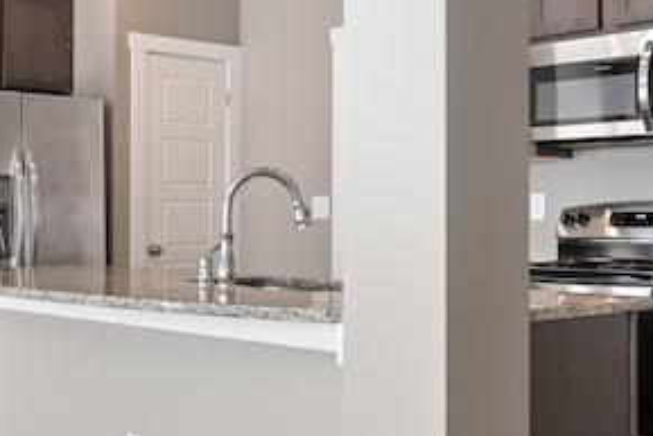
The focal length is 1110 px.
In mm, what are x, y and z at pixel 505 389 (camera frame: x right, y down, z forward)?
(362, 351, 2327)

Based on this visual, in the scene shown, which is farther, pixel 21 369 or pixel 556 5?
pixel 556 5

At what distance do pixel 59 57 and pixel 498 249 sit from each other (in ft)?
13.9

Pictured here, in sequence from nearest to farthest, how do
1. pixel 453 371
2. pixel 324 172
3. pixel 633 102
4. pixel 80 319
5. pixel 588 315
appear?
pixel 453 371 < pixel 588 315 < pixel 80 319 < pixel 633 102 < pixel 324 172

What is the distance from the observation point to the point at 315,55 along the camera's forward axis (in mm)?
6139

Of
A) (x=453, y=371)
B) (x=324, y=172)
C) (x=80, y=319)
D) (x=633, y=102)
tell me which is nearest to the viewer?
(x=453, y=371)

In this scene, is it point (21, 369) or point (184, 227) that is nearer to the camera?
point (21, 369)

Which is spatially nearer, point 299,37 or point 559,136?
point 559,136

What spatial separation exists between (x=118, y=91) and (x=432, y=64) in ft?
13.2

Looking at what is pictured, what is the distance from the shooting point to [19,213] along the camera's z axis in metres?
5.03

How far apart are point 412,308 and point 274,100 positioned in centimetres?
426

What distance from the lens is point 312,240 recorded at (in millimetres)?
6146

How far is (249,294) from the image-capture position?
292cm

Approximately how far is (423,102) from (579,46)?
236 centimetres

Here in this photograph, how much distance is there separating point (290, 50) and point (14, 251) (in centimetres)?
202

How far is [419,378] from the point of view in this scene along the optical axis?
87.7 inches

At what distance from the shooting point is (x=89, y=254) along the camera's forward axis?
565cm

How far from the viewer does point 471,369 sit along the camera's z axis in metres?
2.24

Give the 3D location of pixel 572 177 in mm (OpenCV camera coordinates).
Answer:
(1025, -171, 4794)

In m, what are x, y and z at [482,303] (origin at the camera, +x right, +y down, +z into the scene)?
(0.31, 0.17, 2.26)

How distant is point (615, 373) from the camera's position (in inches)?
109

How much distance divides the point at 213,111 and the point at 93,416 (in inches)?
132

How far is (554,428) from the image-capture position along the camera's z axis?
2570 mm
